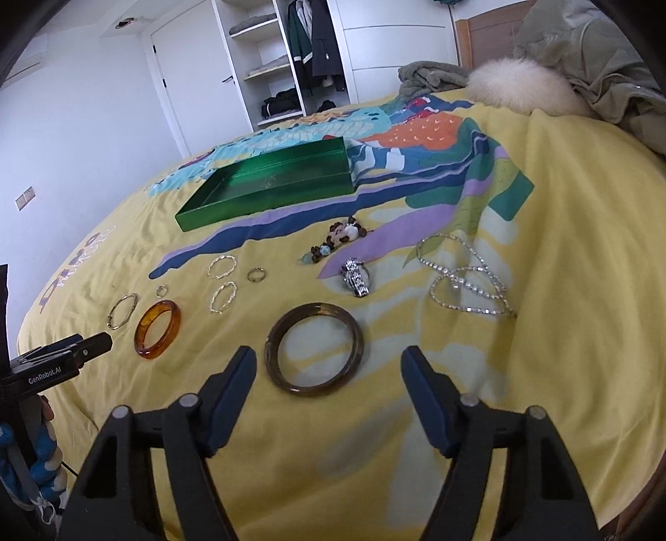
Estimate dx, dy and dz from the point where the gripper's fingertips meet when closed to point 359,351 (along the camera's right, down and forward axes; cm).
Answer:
(1.9, 1.3, 4.1)

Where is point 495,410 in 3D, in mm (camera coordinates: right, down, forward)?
(57, 45, 66)

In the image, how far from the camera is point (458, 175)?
29.4 cm

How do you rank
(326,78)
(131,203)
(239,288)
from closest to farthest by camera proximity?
(239,288) → (131,203) → (326,78)

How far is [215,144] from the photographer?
211.1 cm

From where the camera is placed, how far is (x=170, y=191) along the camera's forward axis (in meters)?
0.62

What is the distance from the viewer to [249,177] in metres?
0.50

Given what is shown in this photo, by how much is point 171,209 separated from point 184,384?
481 mm

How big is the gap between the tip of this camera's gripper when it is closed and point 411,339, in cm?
6.8

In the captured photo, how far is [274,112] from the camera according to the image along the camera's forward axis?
1533 mm

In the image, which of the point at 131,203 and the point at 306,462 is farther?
the point at 131,203

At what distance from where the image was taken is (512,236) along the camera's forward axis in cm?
17.6

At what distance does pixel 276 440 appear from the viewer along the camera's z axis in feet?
0.46

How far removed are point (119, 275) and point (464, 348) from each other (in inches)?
20.66

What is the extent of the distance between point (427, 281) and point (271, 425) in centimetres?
16.2

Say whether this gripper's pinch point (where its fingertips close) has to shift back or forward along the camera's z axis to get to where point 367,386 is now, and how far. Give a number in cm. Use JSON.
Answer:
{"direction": "forward", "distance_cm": 2.5}

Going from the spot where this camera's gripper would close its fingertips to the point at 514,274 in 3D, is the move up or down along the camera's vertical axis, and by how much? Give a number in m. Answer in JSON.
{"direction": "up", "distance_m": 0.041}

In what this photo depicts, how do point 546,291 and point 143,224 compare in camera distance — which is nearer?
point 546,291

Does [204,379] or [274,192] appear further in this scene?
[274,192]

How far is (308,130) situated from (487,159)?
618 millimetres

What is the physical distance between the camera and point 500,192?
0.20 m

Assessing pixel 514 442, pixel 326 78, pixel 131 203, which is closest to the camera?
pixel 514 442

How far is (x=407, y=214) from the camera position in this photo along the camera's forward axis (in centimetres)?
27.0

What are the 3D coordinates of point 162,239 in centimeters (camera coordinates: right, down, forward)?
(-31.2, -7.8, 40.2)

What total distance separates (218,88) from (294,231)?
2.37 m

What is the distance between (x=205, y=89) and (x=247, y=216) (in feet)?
7.79

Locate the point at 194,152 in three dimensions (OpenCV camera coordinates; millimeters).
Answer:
(-1418, -1345, 2172)
